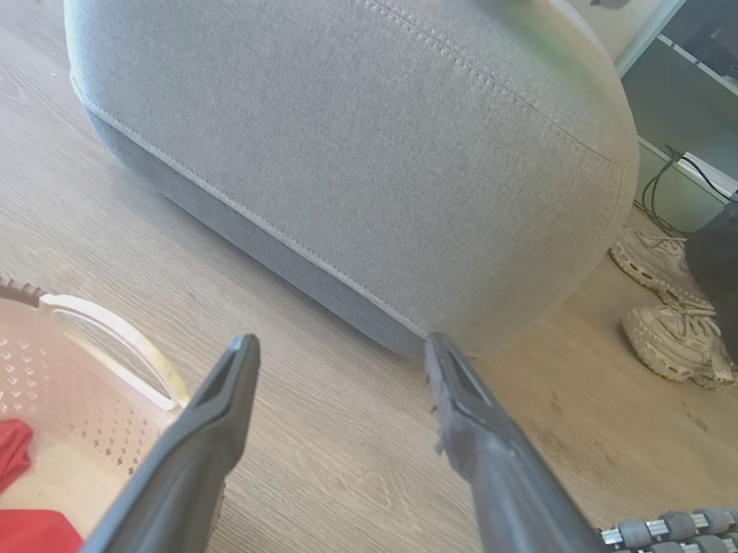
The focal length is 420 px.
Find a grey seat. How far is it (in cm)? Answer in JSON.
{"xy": [389, 139], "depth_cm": 33.8}
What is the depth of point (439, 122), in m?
0.320
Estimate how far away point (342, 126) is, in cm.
34.6
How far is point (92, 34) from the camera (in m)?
0.389
